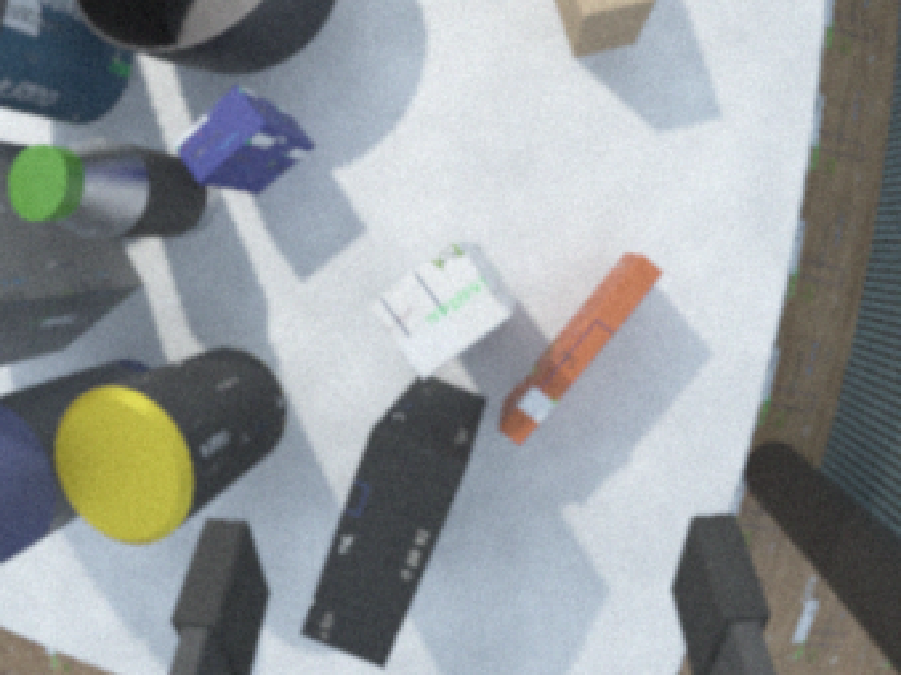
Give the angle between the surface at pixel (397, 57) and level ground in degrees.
0

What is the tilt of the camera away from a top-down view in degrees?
9

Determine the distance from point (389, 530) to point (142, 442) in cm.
10.0

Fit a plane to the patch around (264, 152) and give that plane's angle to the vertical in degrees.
0

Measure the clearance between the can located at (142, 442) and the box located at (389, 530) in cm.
5.7

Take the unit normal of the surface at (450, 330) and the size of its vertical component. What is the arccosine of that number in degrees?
0

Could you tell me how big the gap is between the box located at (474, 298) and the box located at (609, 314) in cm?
2.7

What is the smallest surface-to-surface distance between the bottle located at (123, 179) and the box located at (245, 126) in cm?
1.3

